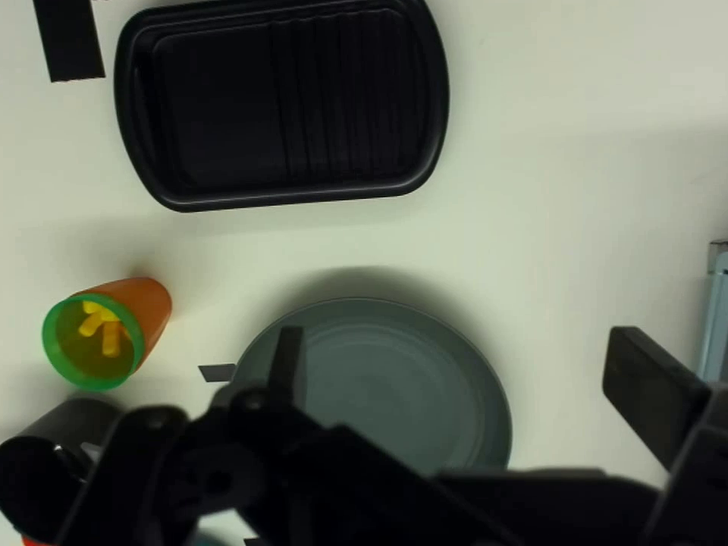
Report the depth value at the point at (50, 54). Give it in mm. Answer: 450
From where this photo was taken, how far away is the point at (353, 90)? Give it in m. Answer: 0.431
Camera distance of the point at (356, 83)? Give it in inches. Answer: 16.9
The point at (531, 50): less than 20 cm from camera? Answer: No.
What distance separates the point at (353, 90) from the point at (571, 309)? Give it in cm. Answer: 25.1
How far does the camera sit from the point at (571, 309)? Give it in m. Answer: 0.468
